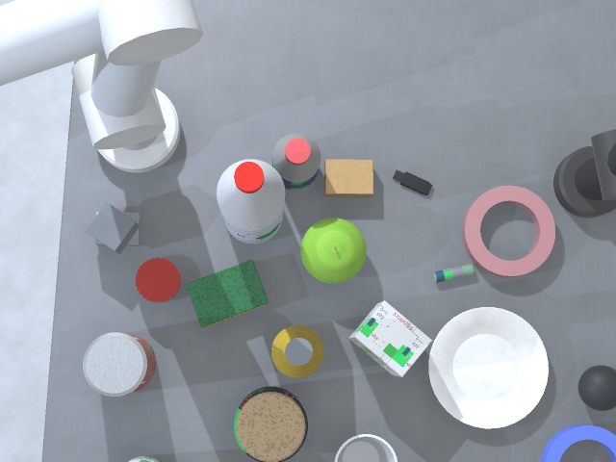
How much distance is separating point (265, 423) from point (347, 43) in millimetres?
503

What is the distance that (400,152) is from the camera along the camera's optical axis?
140.7cm

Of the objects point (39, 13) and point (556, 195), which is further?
point (556, 195)

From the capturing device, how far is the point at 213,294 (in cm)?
134.7

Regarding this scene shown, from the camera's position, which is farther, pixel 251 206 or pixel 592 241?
pixel 592 241

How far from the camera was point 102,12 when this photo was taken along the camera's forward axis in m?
0.901

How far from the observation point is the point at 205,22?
1.417 m

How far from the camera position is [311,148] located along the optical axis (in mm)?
1293

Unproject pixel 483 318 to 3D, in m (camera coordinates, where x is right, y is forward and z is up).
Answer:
(0.221, 1.373, -0.110)

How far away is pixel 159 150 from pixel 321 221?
0.729ft

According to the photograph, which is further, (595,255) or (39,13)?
(595,255)

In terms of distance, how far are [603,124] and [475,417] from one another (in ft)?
1.358

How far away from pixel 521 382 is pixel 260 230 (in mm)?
395

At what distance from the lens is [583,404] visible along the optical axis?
138.0 centimetres

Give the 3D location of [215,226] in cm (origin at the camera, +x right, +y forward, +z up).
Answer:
(-11.8, 138.8, 0.6)

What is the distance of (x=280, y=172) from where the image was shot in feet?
4.282

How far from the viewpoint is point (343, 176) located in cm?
136.9
